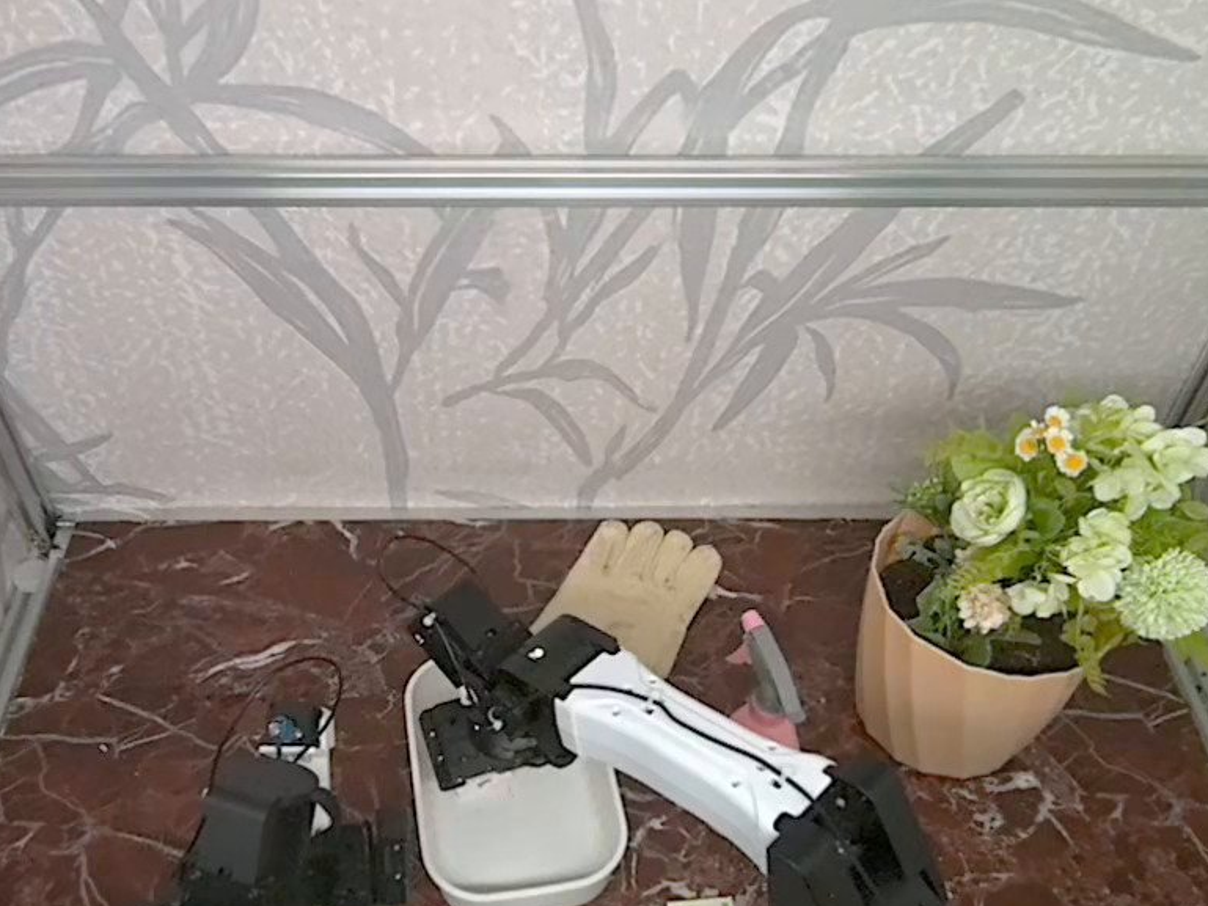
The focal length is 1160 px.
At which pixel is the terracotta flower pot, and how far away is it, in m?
(957, 716), 0.924 m
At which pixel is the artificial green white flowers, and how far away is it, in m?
(1001, 553), 0.839 m
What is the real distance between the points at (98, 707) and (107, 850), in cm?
15.7
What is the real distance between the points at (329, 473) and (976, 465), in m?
0.660
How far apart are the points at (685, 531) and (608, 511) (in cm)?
8.8
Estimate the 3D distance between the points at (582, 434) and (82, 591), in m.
0.533
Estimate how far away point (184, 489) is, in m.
1.249
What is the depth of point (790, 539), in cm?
121.7
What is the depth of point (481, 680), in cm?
80.8
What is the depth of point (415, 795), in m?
0.943
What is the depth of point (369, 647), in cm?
112.2
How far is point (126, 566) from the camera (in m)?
1.194
